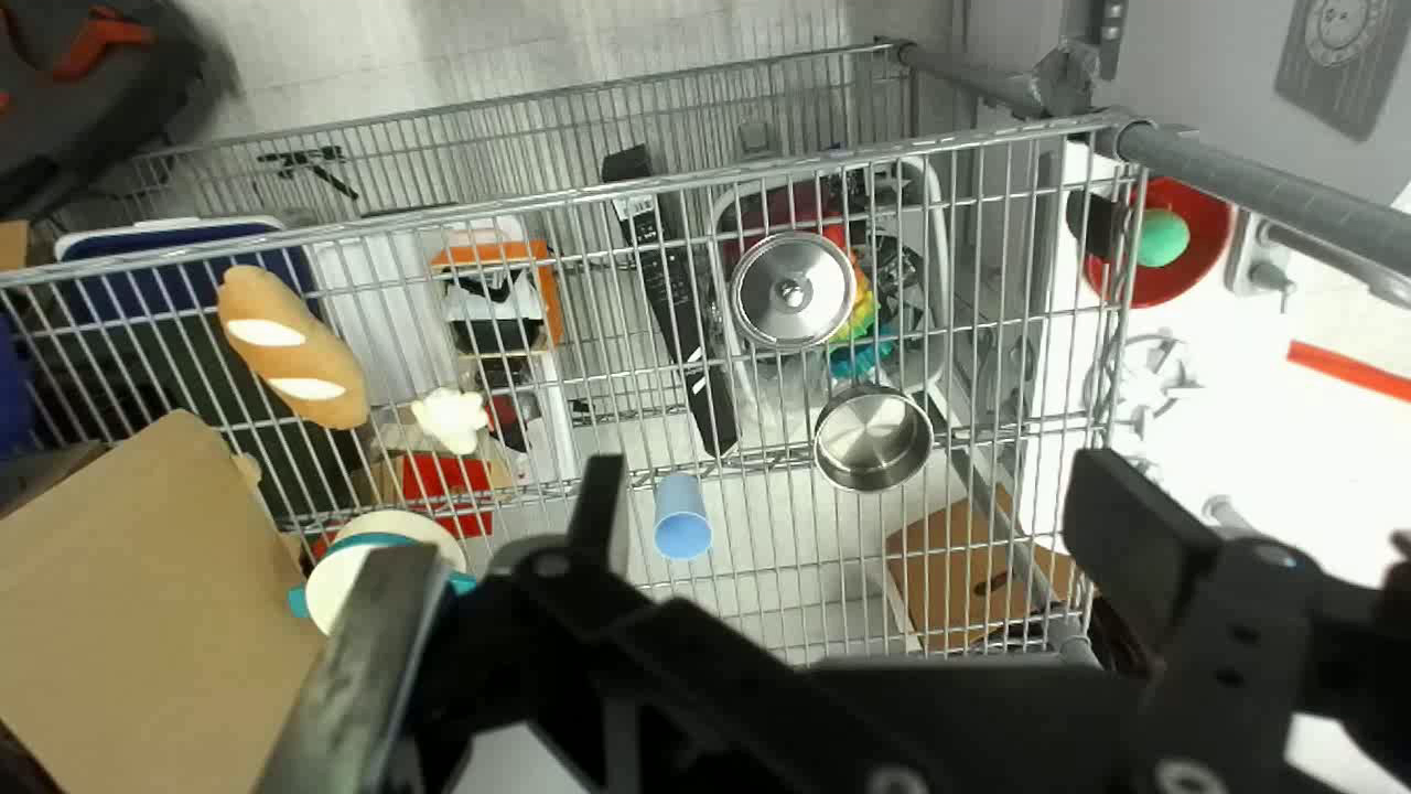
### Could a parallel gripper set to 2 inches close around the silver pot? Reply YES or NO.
NO

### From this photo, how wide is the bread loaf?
around 2.3 inches

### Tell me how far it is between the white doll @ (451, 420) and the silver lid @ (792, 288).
around 11.0 inches

